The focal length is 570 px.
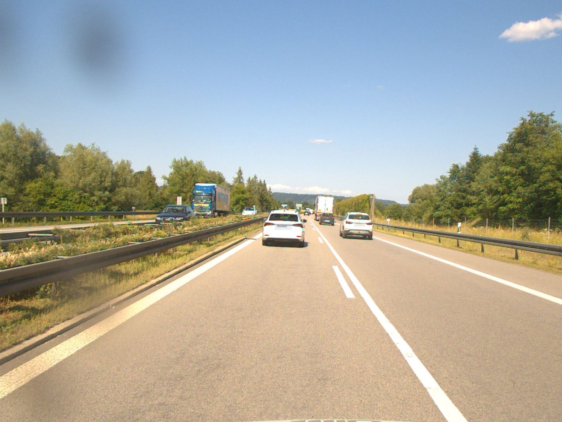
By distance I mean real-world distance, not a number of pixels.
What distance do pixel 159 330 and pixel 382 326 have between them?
289cm

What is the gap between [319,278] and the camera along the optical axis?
42.1ft

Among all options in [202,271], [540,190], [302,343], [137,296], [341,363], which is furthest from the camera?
[540,190]

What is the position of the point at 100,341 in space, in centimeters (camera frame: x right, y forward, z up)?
(-204, 655, -140)

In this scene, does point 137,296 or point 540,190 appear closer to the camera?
point 137,296

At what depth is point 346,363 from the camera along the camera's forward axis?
567 cm

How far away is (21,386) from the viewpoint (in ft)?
16.2

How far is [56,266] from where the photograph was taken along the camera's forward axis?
26.5ft

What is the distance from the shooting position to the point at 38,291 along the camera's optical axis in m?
8.28

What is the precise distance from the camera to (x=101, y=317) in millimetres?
7931

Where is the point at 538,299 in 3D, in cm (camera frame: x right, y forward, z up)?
(468, 1024, -154)

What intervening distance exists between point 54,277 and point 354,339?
4.26 meters

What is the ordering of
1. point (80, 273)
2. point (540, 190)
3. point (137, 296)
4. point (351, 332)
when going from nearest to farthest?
point (351, 332)
point (80, 273)
point (137, 296)
point (540, 190)

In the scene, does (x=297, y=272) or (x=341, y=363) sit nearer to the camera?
(x=341, y=363)

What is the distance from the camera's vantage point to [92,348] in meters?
6.22

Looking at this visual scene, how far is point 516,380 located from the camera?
203 inches

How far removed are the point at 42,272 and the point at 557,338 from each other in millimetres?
6739

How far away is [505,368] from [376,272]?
8732 mm

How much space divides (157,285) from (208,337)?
14.9 feet

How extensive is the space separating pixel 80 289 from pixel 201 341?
3581 millimetres

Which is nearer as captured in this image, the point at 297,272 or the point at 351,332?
the point at 351,332

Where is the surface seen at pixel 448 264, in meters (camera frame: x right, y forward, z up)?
(5.09, 17.21, -1.56)

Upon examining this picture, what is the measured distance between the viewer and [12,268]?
7.75 meters
